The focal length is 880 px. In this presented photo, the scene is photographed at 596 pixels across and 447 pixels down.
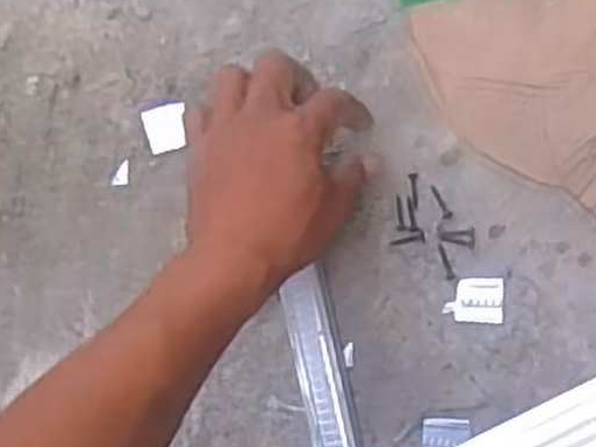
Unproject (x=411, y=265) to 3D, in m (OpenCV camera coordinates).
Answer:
(0.072, 0.026, 0.554)

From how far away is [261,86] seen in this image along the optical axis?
49.6 centimetres

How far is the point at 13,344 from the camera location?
0.609 m

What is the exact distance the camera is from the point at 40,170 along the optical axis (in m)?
0.623

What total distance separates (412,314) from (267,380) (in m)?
0.102

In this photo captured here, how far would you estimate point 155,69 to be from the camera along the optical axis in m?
0.620

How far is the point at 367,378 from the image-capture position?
549 mm

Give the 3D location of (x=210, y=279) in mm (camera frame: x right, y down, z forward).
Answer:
(-38, 26, 414)

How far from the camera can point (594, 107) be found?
531 mm

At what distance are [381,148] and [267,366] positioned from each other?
0.515ft

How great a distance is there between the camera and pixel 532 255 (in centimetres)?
53.6

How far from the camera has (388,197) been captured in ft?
1.847

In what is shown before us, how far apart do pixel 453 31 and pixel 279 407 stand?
0.867 ft

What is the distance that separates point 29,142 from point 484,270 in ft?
1.014

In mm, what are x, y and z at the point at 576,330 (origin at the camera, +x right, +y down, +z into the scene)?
(172, 66, 524)

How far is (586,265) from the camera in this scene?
1.723ft

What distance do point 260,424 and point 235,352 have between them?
0.048 metres
